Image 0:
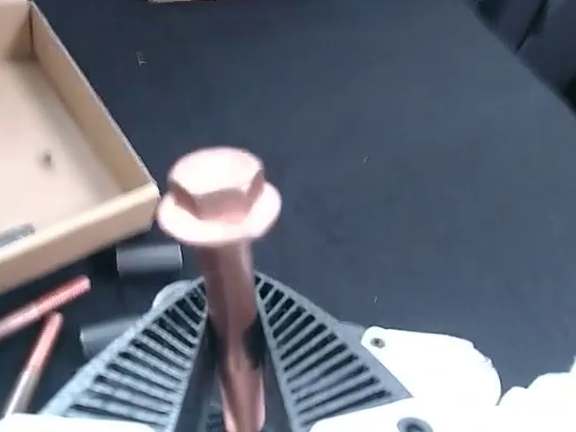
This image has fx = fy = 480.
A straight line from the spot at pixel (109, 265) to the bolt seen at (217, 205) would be 0.204 m long.
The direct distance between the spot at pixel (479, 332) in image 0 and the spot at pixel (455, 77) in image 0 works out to 0.285 m.
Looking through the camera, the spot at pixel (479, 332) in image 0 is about 0.307 m away.
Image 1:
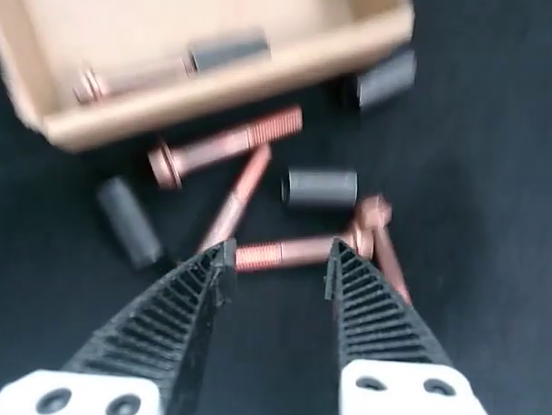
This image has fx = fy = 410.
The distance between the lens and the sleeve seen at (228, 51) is 0.193 m.
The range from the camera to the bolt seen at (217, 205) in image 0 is 0.080 m.
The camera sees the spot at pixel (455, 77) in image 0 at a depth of 0.487 m.
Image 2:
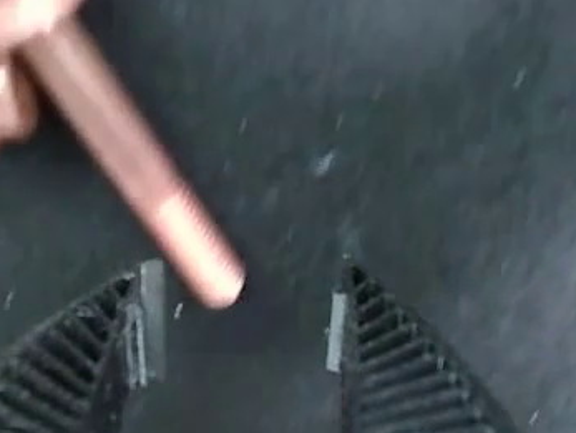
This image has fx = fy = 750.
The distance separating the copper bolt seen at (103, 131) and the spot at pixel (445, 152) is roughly 0.064 m.
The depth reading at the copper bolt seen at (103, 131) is 0.132 m.
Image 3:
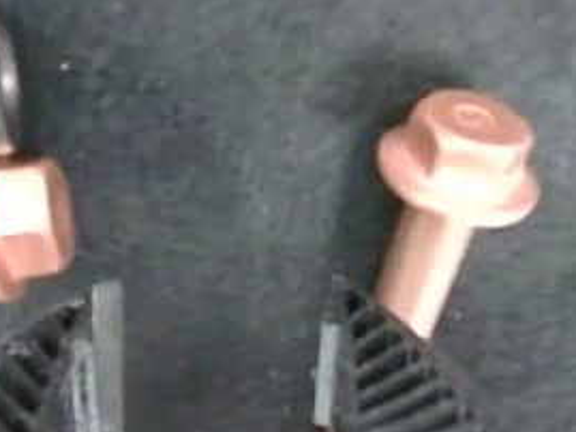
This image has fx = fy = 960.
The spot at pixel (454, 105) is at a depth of 0.125 m.
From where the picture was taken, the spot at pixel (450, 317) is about 0.147 m away.
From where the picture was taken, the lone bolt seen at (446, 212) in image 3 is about 0.126 m away.
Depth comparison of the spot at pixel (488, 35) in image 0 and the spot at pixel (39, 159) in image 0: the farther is the spot at pixel (488, 35) in image 0.
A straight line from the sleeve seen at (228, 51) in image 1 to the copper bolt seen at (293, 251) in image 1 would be 0.099 m long.
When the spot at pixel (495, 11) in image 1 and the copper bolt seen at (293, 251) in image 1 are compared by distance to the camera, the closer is the copper bolt seen at (293, 251) in image 1.
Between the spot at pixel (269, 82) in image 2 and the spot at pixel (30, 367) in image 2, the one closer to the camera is the spot at pixel (30, 367) in image 2.
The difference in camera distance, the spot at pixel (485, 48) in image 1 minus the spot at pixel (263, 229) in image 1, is 0.034 m.
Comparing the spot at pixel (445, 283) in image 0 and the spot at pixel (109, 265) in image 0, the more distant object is the spot at pixel (445, 283) in image 0.
